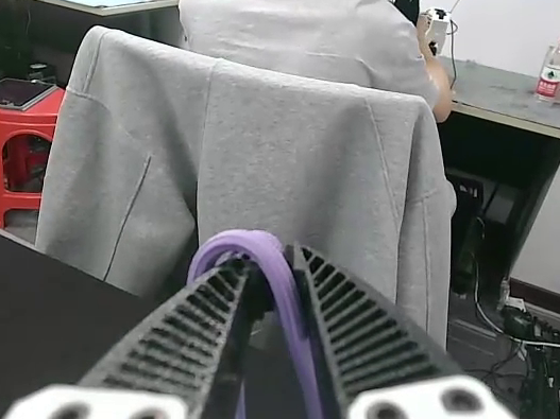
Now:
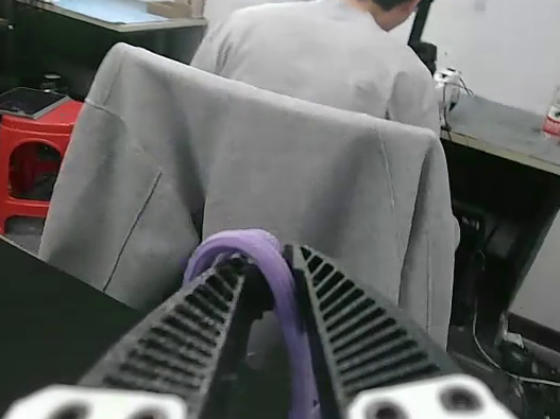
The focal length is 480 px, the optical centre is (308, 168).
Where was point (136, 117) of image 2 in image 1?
[120, 102]
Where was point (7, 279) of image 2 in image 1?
[3, 273]
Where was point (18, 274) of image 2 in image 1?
[13, 267]
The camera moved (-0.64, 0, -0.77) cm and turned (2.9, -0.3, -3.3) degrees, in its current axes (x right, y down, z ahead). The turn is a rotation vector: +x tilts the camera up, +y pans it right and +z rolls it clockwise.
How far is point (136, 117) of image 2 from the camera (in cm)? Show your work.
Match in image 1: (120, 102)
Lens distortion: small
Without the rotation = (120, 102) rotated by (-2.9, 0.3, 3.3) degrees = (127, 116)
Disparity in x = 127 − 136 = -9 px, too small to triangulate
Estimated depth ≈ 56.7 cm
